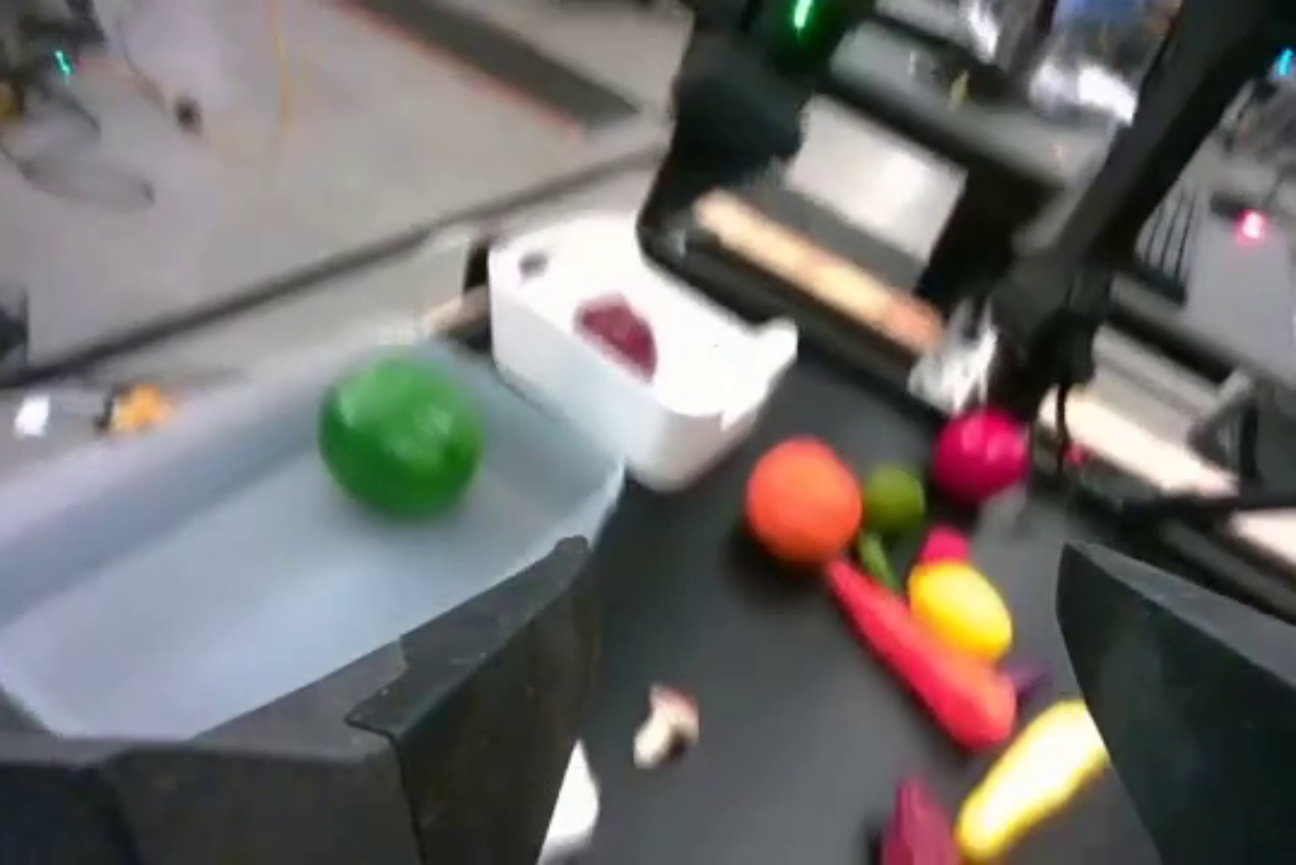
If y counts upward from the bottom of the image, does max(y of the red pepper at pixel <962, 687>, y of the green pepper at pixel <401, 430>) equal the y of the red pepper at pixel <962, 687>?
No.
Always grabbing the rightmost remaining item in view, which of the green pepper at pixel <401, 430> or the red pepper at pixel <962, 687> gets picked second?
The green pepper.
When swapping the green pepper at pixel <401, 430> and the red pepper at pixel <962, 687>, which object travels toward the right of the frame: the green pepper at pixel <401, 430> or the red pepper at pixel <962, 687>?
The green pepper.
Reading the picture as a north-up map, is the green pepper at pixel <401, 430> further south than the red pepper at pixel <962, 687>?
No.
